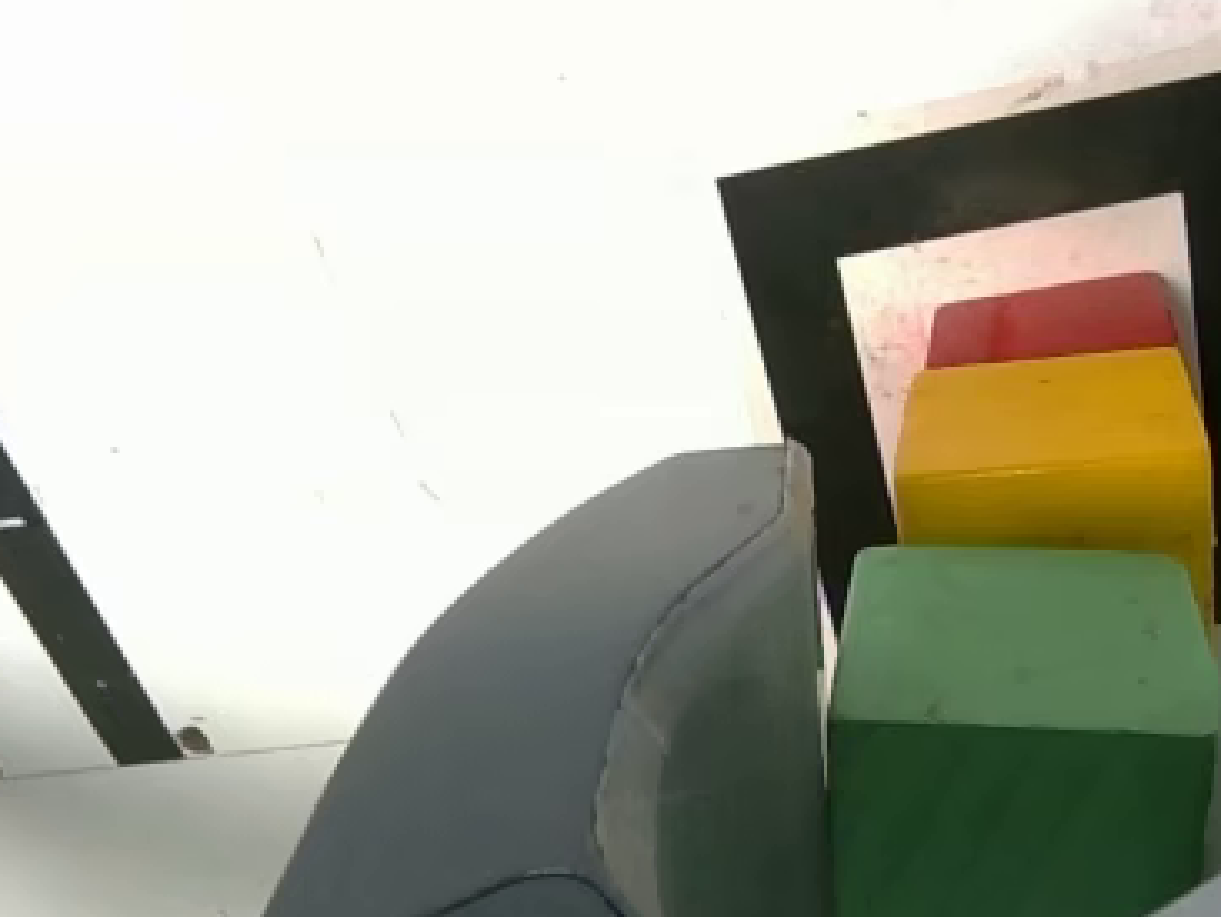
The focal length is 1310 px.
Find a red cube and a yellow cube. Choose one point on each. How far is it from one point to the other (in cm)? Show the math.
Red cube: at (1109, 311), depth ≈ 21.9 cm
Yellow cube: at (1079, 451), depth ≈ 16.9 cm
Offset across the image ≈ 3.2 cm
Depth offset = 21.9 - 16.9 = 5.0 cm
Straight-line distance = sqrt(offset across the image^2 + depth offset^2) = sqrt(3.2^2 + 5.0^2) = 5.9 cm
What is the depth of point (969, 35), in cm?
21.3
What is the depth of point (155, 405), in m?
0.270
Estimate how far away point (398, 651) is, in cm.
29.5
